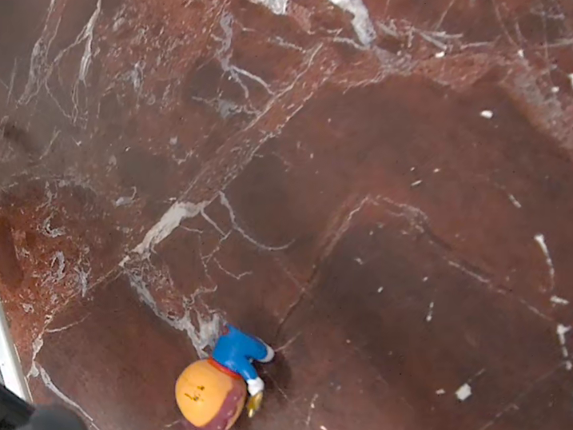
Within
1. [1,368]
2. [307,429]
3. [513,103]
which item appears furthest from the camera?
[1,368]

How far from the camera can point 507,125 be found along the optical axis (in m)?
0.246

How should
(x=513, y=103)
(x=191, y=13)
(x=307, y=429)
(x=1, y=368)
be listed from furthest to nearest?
(x=191, y=13)
(x=1, y=368)
(x=513, y=103)
(x=307, y=429)

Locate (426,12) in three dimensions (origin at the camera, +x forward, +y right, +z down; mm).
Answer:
(270, 50, -76)

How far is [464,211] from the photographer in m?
0.240

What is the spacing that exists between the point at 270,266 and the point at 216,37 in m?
0.122

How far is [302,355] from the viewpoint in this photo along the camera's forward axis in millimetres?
237

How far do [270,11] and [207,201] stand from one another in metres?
0.093

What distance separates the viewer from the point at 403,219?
245 millimetres

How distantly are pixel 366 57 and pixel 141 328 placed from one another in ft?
0.495

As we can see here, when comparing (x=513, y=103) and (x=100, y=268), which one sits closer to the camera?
(x=513, y=103)

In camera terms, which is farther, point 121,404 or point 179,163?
point 179,163

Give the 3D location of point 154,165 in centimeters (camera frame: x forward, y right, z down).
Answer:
(28.8, -6.9, -2.5)

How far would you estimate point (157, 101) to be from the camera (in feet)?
0.983

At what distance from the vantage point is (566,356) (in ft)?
0.712

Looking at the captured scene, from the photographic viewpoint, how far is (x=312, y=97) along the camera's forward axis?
0.897ft

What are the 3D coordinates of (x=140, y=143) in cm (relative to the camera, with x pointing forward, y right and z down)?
(29.5, -7.8, -3.8)

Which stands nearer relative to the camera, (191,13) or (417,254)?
(417,254)

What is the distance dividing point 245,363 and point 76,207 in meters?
0.141

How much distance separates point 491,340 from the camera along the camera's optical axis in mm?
224

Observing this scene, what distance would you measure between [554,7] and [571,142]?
0.164 feet

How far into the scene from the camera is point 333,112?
268 mm

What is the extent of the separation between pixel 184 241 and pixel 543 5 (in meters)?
0.158
